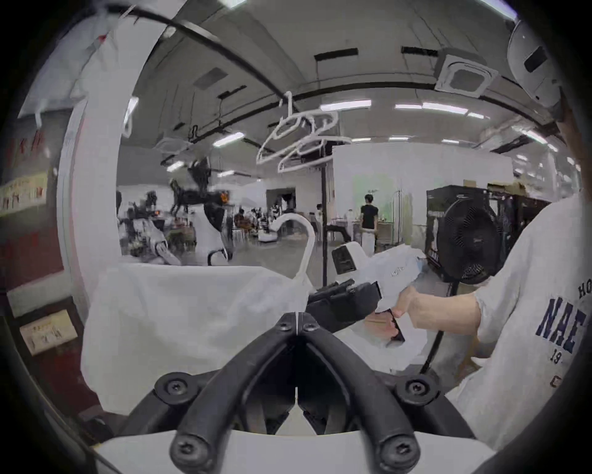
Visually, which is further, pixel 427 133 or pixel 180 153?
pixel 180 153

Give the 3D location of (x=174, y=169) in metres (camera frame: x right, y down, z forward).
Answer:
(-3.988, -2.223, 4.583)

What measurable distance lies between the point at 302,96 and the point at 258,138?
2391 mm

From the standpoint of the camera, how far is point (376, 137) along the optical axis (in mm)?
3986

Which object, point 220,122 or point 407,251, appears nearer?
point 407,251

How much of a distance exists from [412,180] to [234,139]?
531.1cm

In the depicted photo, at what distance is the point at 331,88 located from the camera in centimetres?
286.6

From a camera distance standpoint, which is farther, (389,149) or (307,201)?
(307,201)

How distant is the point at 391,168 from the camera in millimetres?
3816

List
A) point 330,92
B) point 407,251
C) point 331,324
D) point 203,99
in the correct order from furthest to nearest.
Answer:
point 203,99 → point 330,92 → point 407,251 → point 331,324

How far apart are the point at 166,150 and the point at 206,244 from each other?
511.4 centimetres

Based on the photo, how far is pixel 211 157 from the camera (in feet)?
16.728

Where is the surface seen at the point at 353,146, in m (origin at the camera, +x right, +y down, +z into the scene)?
(1.619, -2.571, 4.369)

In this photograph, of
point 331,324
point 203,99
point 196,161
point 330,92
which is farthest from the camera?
point 203,99

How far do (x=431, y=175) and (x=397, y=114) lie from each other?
1.687 metres

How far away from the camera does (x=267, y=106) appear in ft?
11.842

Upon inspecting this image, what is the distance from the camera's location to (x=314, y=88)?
3.101 m

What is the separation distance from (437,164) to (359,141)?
2.242 meters

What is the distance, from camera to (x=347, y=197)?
15.354 ft

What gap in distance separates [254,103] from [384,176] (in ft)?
13.162

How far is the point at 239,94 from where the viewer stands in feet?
13.010

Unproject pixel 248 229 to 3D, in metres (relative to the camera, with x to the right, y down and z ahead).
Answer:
(-1.721, -0.283, 6.147)

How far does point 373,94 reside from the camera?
9.332 feet
